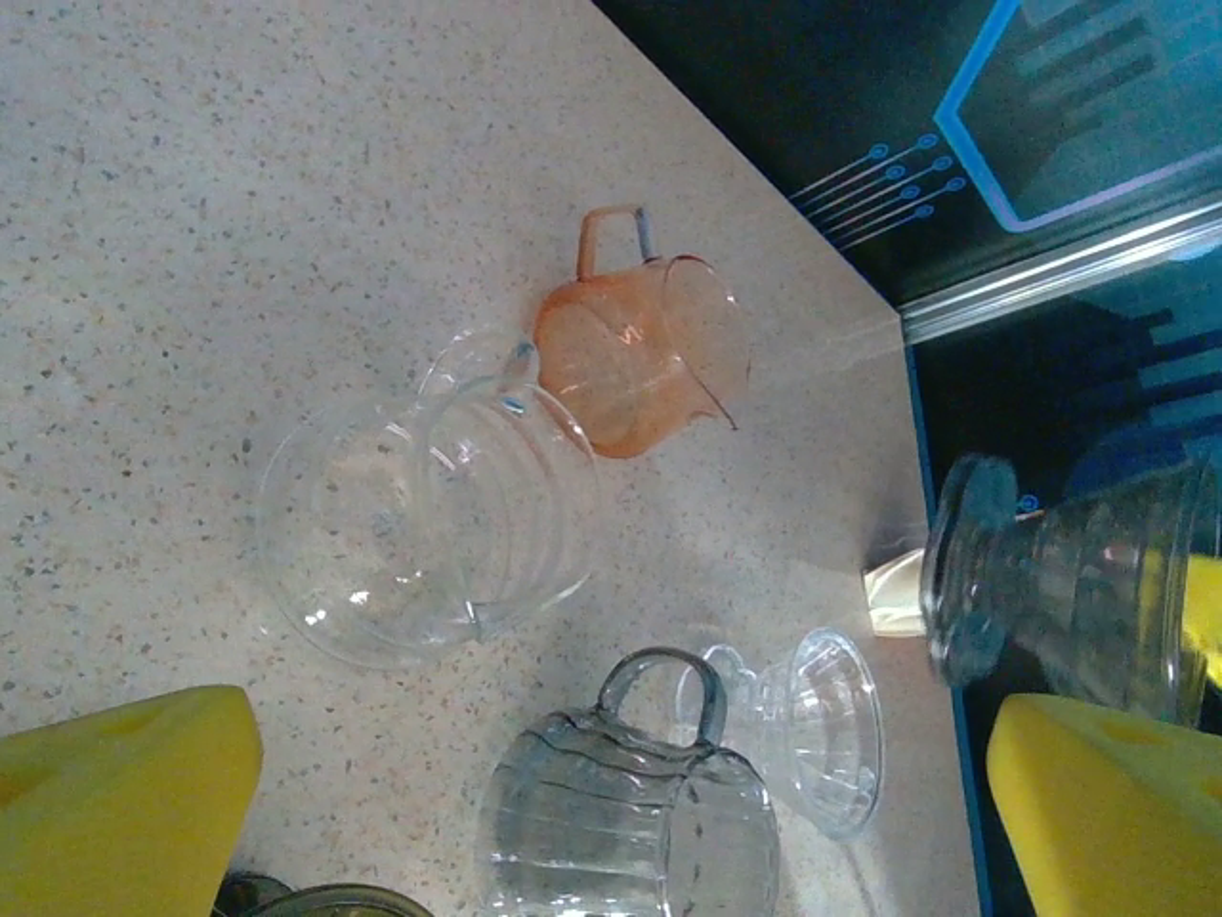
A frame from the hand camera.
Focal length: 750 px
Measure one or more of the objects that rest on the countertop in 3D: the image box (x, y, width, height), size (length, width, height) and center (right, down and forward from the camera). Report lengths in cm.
clear footed glass: [256, 334, 345, 335], [18.1, 13.1, 7.8], [-4.1, 1.3, 31.7] cm

